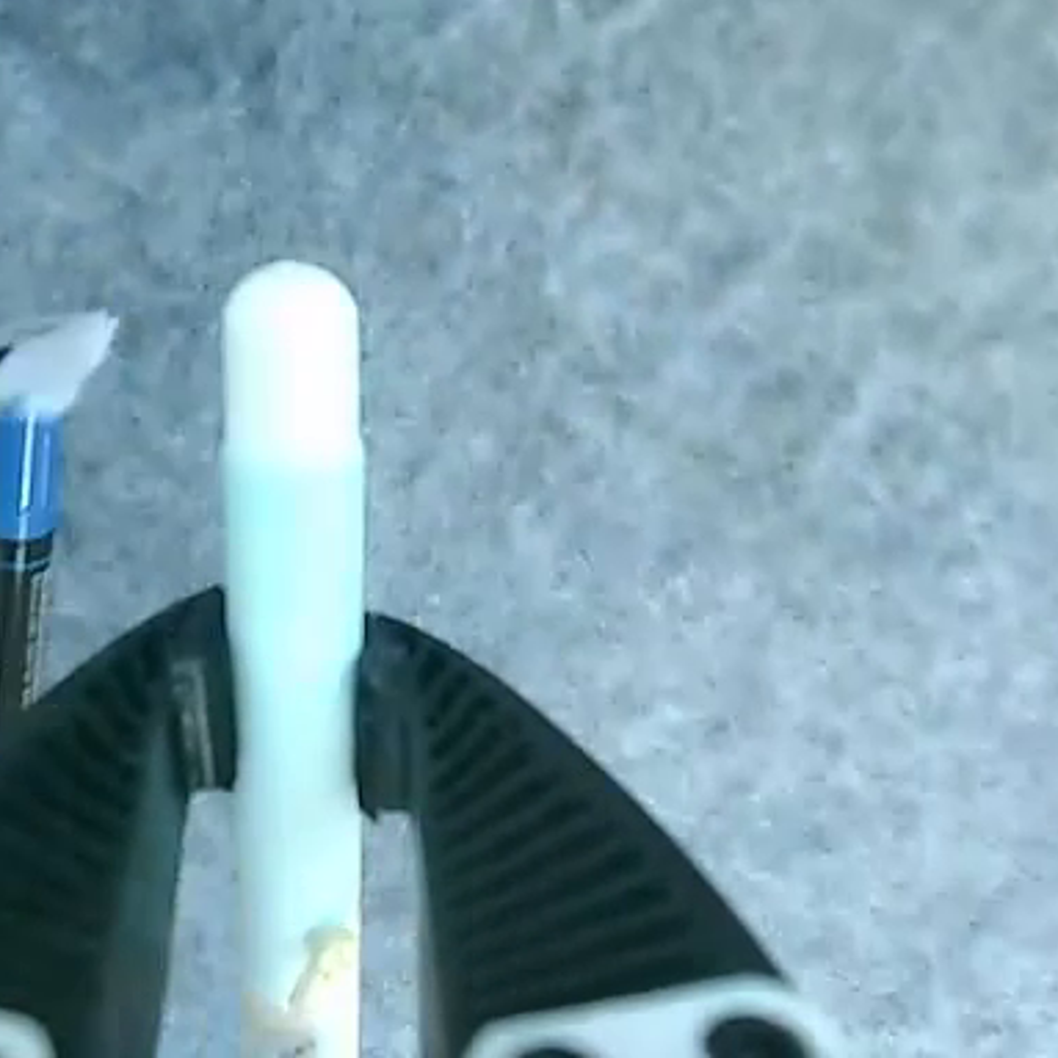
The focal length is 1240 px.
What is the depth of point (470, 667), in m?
0.120
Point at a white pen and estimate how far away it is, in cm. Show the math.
Position in the image: (288, 476)
Opposite edges: (230, 658), (357, 658)
Size in the image = 357 - 230 = 127 px
Physical size ≈ 1.3 cm
Distance = focal length · physical size / size in the image = 1240 · 1.3 / 127 = 12.7 cm
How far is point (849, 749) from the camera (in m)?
0.211
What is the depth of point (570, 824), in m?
0.096
